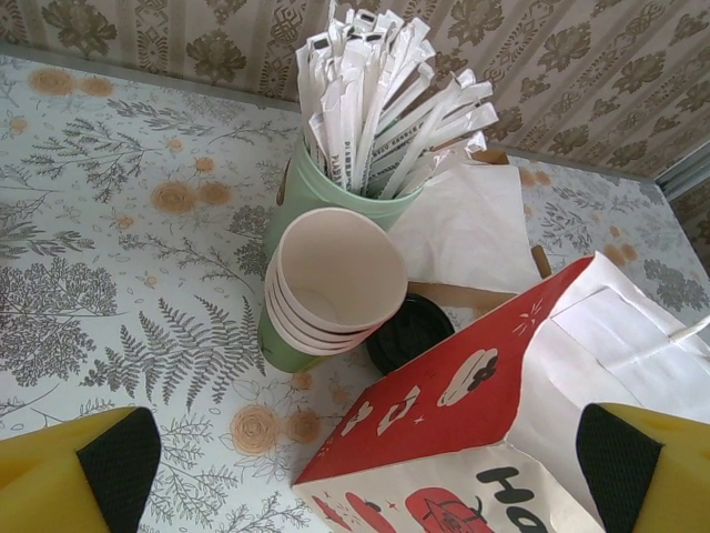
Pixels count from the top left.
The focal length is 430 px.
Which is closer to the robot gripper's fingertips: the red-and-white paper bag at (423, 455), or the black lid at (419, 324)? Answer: the red-and-white paper bag
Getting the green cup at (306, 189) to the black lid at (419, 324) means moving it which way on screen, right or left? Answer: right
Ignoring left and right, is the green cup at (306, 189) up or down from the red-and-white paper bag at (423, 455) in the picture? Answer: up
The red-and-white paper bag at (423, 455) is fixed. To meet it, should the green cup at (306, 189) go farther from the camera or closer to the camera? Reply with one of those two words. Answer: closer
